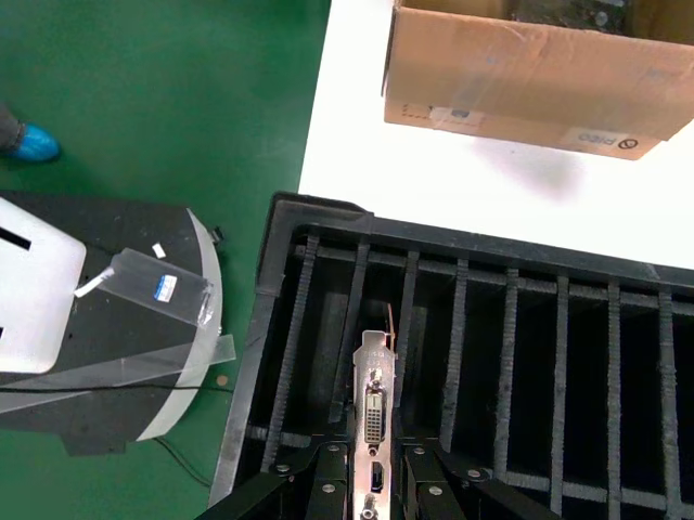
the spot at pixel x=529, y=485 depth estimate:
29.4 cm
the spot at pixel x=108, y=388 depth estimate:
82.7 cm
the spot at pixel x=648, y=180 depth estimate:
49.6 cm
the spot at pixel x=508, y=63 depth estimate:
38.9 cm
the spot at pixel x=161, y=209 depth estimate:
93.4 cm
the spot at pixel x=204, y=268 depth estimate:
90.8 cm
